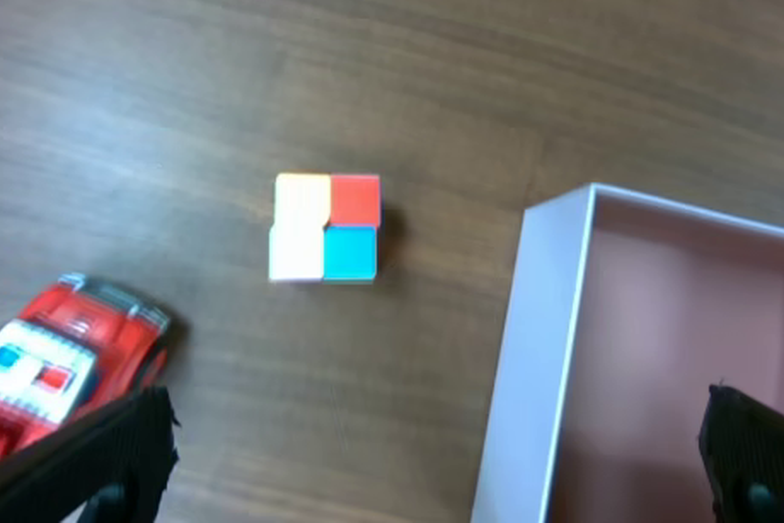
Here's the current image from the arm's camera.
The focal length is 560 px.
**Is the colourful cube near (328, 205) left or right of the gripper, and by how much (cm)?**
5.4 centimeters left.

**What is the distance that the fingertips are from the coloured block near (350, 241) (cm)?**
17.6 centimeters away.

**How far forward must the end effector still travel before its fingertips draw level with the colourful cube near (328, 205) (cm)?**
The colourful cube near (328, 205) is 16.9 centimeters ahead.

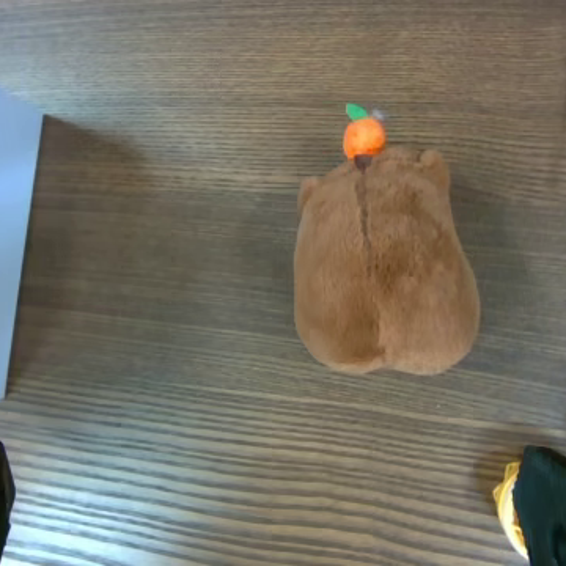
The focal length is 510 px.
**Is the plush near (385, 290) left or right of the gripper, and by how much (cm)?**
4.7 centimeters right.

**How far forward must the end effector still travel before its fingertips draw level with the plush near (385, 290) (cm)?**
The plush near (385, 290) is 11.3 centimeters ahead.

